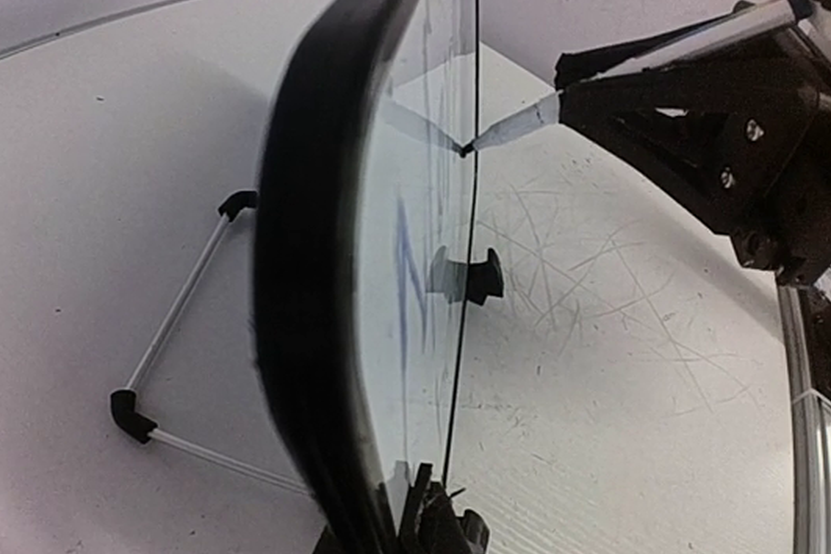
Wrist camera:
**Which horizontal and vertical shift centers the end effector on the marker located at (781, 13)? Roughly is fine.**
You'd go 5 inches to the right and 4 inches up.

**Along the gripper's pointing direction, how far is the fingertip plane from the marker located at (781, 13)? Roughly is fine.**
4 inches more.

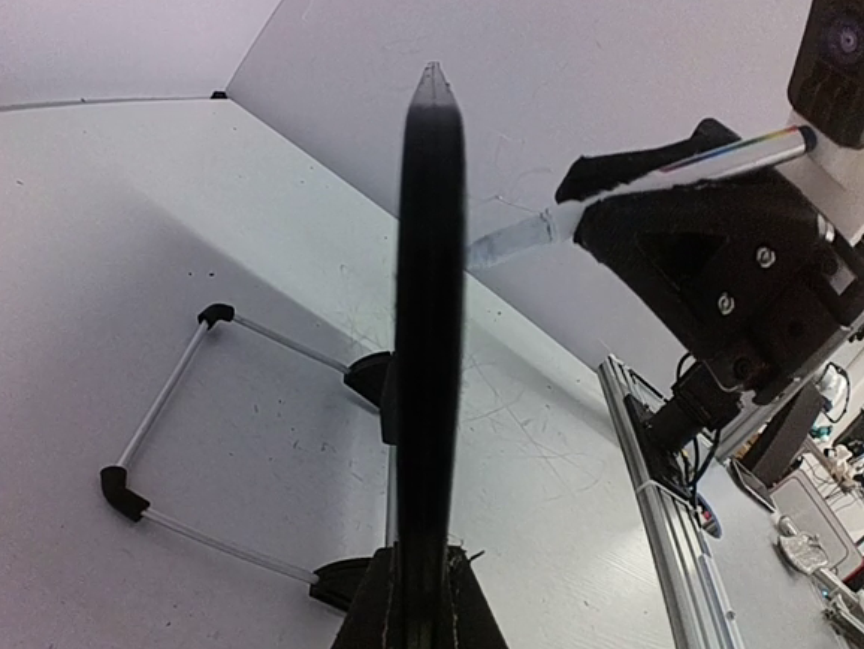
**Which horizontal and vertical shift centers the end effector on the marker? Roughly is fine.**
You'd go 4 inches to the right and 3 inches up.

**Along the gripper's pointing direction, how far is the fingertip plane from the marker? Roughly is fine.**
3 inches more.

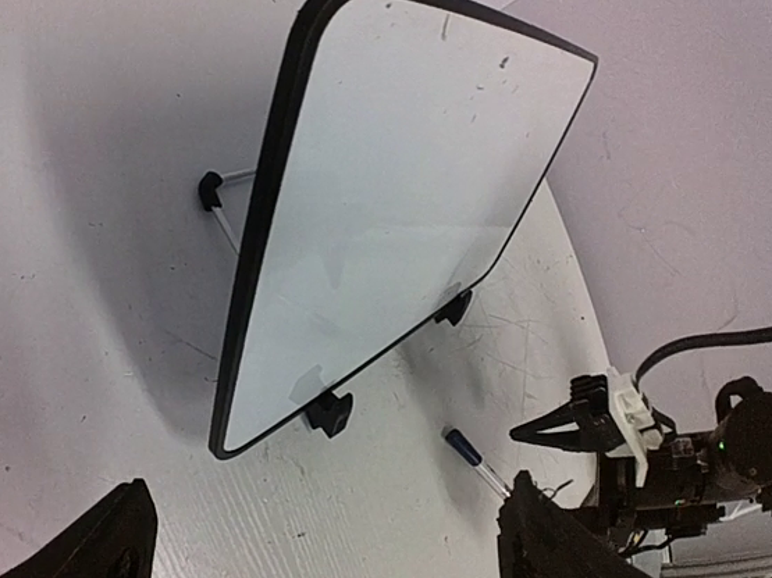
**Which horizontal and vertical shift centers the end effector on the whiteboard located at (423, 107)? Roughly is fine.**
You'd go 1 inch to the right and 3 inches up.

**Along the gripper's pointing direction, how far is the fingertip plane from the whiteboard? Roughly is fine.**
3 inches more.

